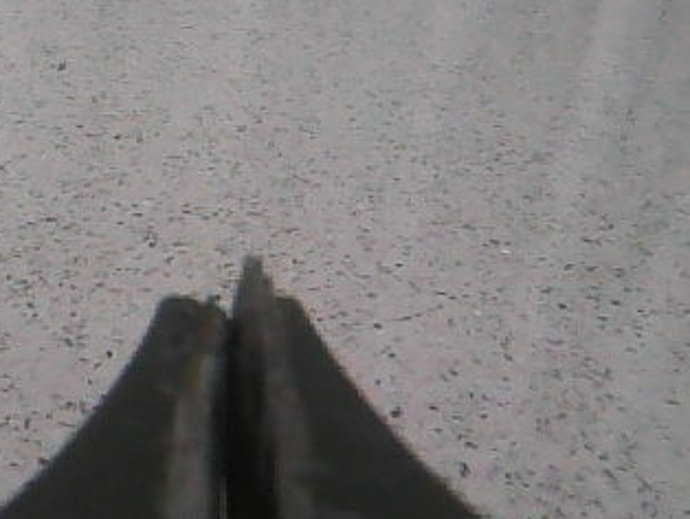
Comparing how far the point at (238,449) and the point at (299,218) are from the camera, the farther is the point at (299,218).
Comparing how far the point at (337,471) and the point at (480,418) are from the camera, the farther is the point at (480,418).
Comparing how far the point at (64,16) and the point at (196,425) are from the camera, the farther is the point at (64,16).
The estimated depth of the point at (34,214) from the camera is 29.2 cm.
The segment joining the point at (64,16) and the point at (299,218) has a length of 17.6 cm.
